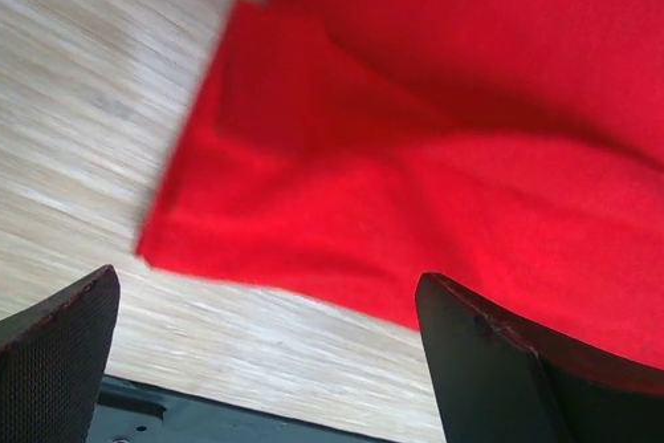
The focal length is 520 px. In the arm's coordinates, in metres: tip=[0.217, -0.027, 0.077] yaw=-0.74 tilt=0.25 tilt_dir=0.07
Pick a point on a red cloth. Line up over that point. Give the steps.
Red cloth: at (460, 92)
Going straight down, the gripper lands at: (242, 151)
Gap right in the image ≈ 0.084 m
Gap up in the image ≈ 0.020 m
Image right, in the arm's axes = (cos(yaw), sin(yaw)) = (cos(-0.74), sin(-0.74)) = (0.738, -0.674)
Image up, in the arm's axes = (-sin(yaw), cos(yaw)) = (0.674, 0.738)
Move = gap right × image right + gap up × image up = 0.084 × (0.738, -0.674) + 0.020 × (0.674, 0.738) = (0.075, -0.042) m
New position = tip + move = (0.217, -0.027) + (0.075, -0.042) = (0.292, -0.069) m
Length of the move = √(0.075² + (-0.042)²) = 0.086 m
Lined up before moving (within 0.02 m)? 0.086 ≥ 0.02, so no
